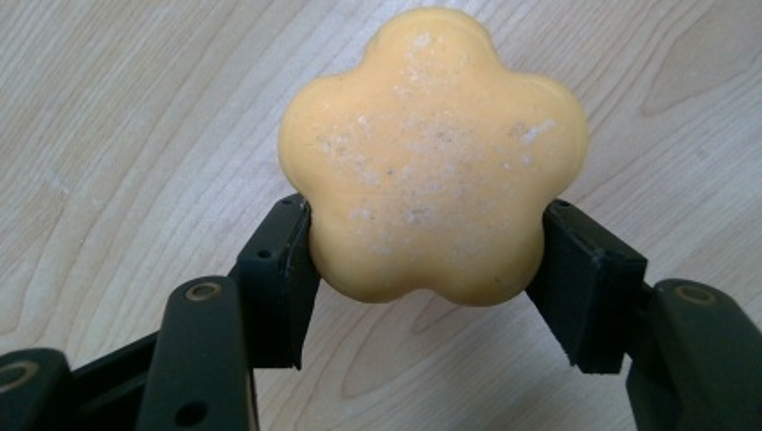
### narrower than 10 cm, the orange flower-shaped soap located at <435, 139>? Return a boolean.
True

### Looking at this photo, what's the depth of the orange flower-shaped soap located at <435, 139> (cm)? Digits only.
6.5

